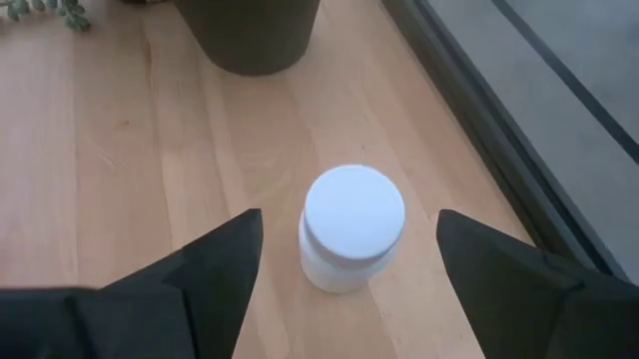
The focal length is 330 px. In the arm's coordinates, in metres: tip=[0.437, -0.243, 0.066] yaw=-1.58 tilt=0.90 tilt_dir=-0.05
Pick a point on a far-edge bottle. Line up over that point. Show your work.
Far-edge bottle: at (351, 228)
Going straight down, the gripper lands at: (349, 236)
Error right in the image ≈ 0.001 m
Error up in the image ≈ 0.002 m
Image right, in the arm's axes = (cos(yaw), sin(yaw)) = (cos(-1.58), sin(-1.58)) = (-0.009, -1.000)
Image up, in the arm's axes = (-sin(yaw), cos(yaw)) = (1.000, -0.009)
Move = error right × image right + error up × image up = 0.001 × (-0.009, -1.000) + 0.002 × (1.000, -0.009) = (0.002, -0.001) m
New position = tip + move = (0.437, -0.243) + (0.002, -0.001) = (0.439, -0.244) m
Distance to move = √(0.002² + (-0.001)²) = 0.002 m
Lined up to begin with (within 0.02 m)? 0.002 < 0.02, so yes
